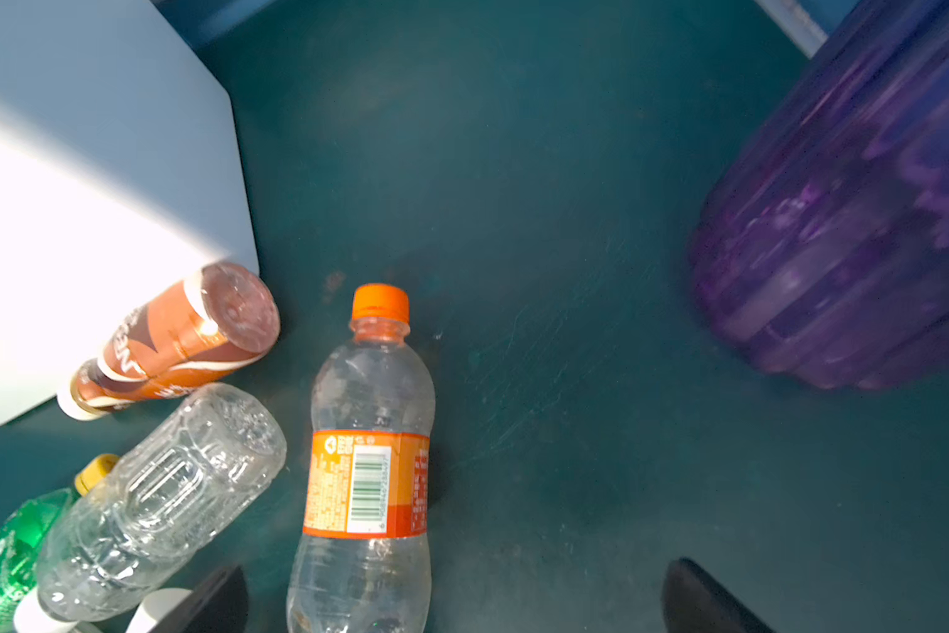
Q: Which direction should the vase at (880,194) be nudged, left or right, to bring it sideways toward the orange-capped bottle at (368,468) in the picture?
A: Left.
Q: Suppose the vase at (880,194) were placed in the orange-capped bottle at (368,468)'s spot. Would it appear larger in the camera image than it does now?
A: No.
Q: From the point of view of a person staring straight into this camera, is the vase at (880,194) toward their right or left?
A: Left.
Q: Leaving out the nearer of the orange-capped bottle at (368,468) and the vase at (880,194) to the camera, is the vase at (880,194) the one left?
A: No.
